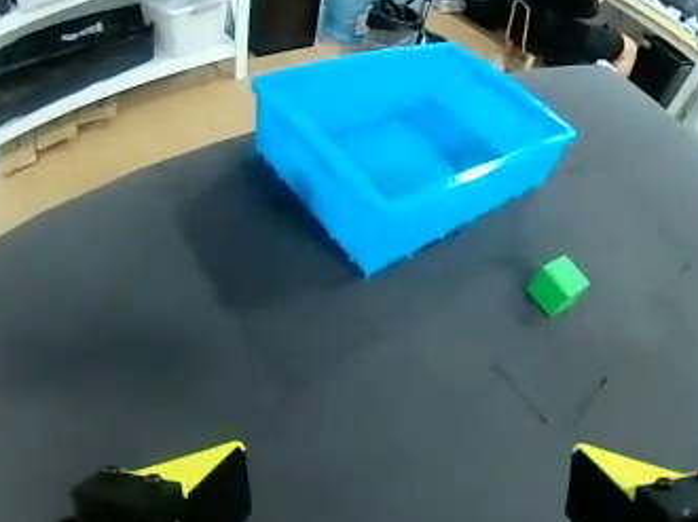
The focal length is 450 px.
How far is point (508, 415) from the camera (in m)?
0.266
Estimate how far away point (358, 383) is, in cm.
25.7
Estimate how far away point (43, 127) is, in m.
1.154
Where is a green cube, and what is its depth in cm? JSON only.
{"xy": [559, 284], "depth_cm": 30.3}
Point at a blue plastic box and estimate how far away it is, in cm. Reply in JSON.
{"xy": [398, 142], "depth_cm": 39.2}
